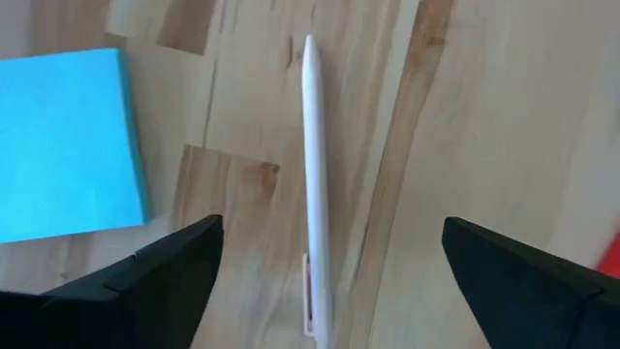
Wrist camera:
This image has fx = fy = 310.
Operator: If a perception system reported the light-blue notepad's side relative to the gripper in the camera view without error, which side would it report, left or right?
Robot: left
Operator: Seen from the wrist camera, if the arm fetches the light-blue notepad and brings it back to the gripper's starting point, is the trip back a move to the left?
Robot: no
